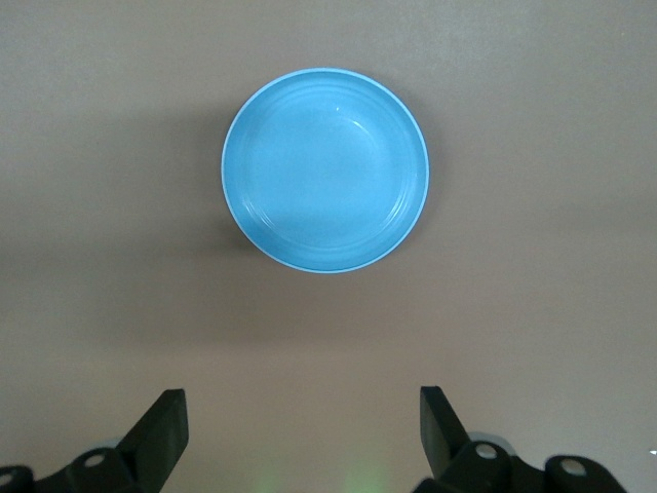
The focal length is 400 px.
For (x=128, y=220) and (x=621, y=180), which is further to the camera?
(x=128, y=220)

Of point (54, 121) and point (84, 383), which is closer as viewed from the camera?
point (54, 121)

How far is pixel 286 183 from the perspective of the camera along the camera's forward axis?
1.310 feet

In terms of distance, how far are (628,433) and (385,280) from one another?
0.386m

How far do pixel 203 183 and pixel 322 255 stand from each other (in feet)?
0.471

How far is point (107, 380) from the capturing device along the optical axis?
0.523 meters

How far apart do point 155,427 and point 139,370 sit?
1.474 ft

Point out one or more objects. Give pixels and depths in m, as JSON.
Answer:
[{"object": "blue plate", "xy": [325, 169], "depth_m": 0.392}]

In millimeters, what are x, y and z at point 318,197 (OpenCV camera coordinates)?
(-12, -51, 403)

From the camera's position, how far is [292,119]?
0.375 m

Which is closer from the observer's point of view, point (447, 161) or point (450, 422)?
point (450, 422)

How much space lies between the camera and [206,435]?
21.71 inches

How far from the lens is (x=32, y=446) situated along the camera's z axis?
1.907ft

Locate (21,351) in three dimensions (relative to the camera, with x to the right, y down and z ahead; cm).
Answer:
(-40.3, 13.5, 51.2)

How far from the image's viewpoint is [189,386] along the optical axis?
51.8 cm

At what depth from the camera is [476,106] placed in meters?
0.365

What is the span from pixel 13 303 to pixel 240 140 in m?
0.364

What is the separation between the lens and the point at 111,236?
0.439 metres
